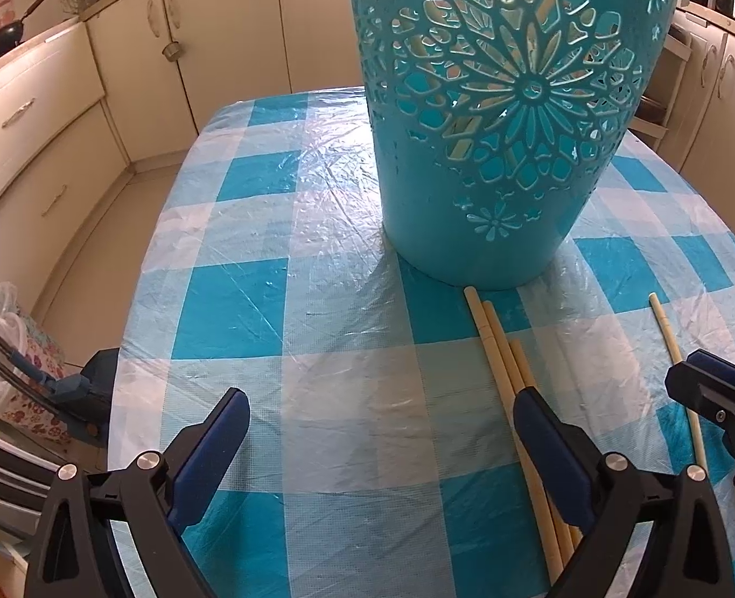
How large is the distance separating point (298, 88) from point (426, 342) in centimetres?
99.7

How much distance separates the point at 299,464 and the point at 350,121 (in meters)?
0.258

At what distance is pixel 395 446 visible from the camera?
11.2cm

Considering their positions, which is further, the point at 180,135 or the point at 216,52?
the point at 180,135

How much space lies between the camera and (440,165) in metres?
0.105

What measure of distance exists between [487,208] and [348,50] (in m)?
0.925

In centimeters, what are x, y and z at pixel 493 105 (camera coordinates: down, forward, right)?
(-5.5, 7.7, 3.5)

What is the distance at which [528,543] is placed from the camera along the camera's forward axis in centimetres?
8.4

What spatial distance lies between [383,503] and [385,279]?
10.0 cm

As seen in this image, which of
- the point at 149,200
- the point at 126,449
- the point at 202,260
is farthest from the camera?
the point at 149,200

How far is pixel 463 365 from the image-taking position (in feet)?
0.426

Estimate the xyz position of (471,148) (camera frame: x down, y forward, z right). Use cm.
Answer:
(-4.7, 9.3, 3.2)

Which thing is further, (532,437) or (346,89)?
(346,89)

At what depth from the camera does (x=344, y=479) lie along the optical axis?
10.5 cm

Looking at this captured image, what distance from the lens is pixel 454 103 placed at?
8.3 cm

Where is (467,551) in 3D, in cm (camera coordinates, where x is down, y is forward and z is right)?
(8.7, 8.6, 3.4)

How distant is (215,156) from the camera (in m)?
0.235

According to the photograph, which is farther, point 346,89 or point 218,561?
point 346,89

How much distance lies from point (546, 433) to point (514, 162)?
84 mm

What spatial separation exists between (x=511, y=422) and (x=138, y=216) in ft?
3.933

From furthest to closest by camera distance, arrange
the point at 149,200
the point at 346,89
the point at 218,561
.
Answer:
1. the point at 149,200
2. the point at 346,89
3. the point at 218,561

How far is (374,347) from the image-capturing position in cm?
13.7

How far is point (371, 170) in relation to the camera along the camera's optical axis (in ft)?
0.694
